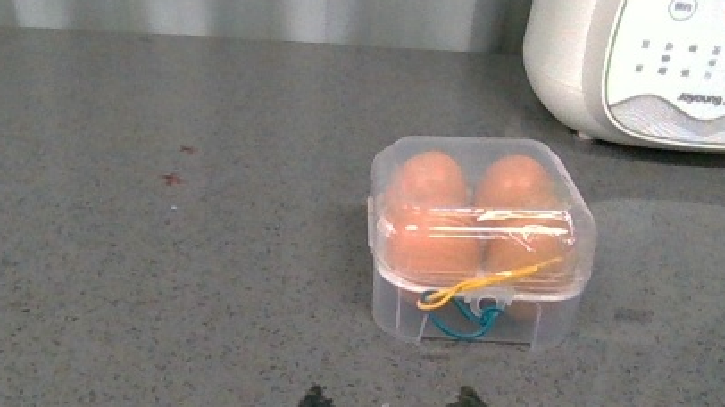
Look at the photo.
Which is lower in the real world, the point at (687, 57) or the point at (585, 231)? The point at (585, 231).
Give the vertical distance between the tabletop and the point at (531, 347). Approximately 0.0 in.
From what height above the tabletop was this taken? Approximately 8.3 in.
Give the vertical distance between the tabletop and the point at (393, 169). Approximately 2.3 in.
